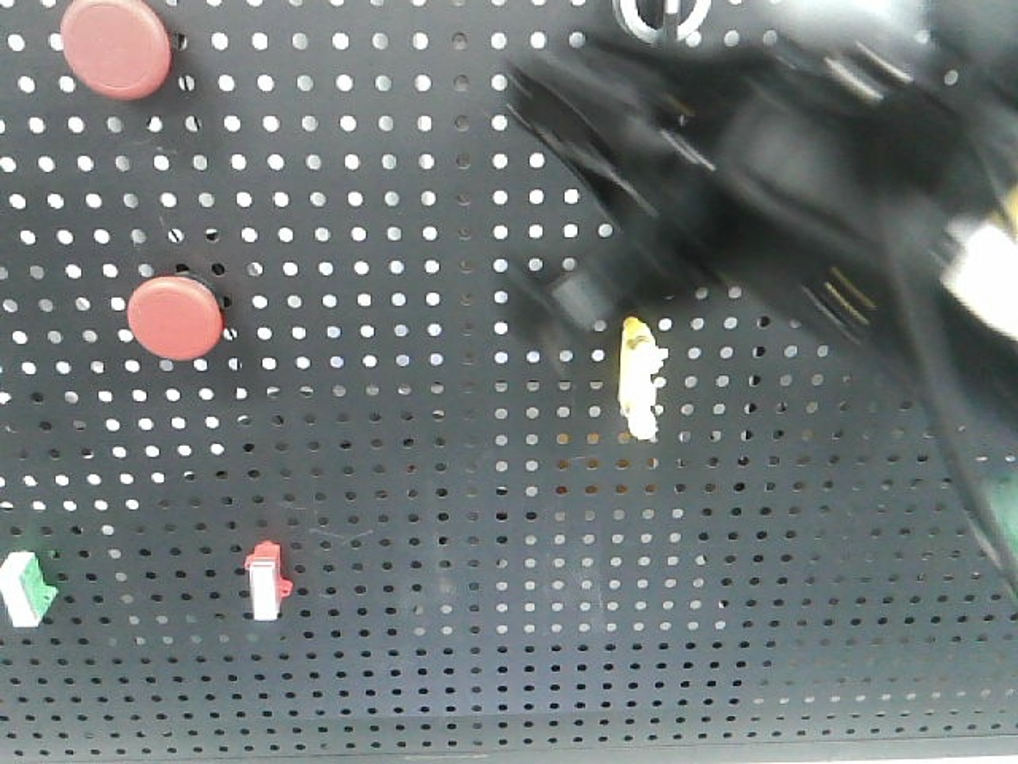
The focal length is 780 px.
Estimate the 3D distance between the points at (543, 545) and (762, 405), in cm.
13.9
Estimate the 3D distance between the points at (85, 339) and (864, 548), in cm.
41.8
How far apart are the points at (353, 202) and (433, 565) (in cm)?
20.4
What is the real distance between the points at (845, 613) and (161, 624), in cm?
39.5
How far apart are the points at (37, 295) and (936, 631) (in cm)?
51.4
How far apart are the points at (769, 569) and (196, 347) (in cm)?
32.3
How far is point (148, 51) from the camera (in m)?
0.292
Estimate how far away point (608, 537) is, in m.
0.428
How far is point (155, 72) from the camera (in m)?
0.295
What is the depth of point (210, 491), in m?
0.406
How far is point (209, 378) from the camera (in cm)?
37.8
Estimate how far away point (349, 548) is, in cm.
42.6
